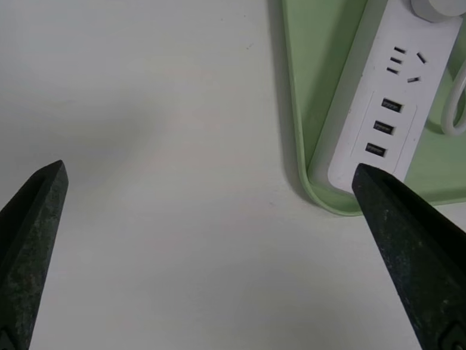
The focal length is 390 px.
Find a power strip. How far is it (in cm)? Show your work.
Location: (400, 50)
Edges: (344, 68), (432, 99)
Size in pixels = √((432 - 344)² + (99 - 68)²) = 93 px
Real size ≈ 5.5 cm
Depth = focal length · real size / size in pixels = 390 · 5.5 / 93 = 23.1 cm
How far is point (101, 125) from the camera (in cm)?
25.1
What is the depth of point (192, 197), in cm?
25.6
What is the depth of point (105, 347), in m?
0.26
